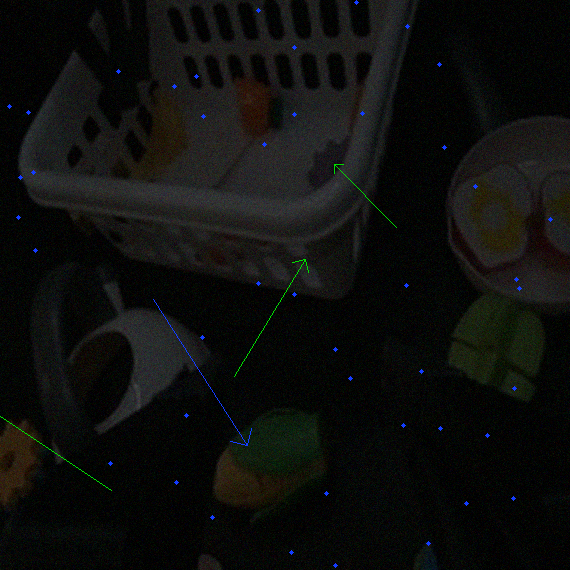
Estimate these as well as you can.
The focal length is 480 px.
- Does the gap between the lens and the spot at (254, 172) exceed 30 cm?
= Yes.
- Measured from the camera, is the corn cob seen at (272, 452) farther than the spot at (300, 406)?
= No.
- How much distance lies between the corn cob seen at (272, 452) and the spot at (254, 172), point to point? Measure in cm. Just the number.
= 20.5
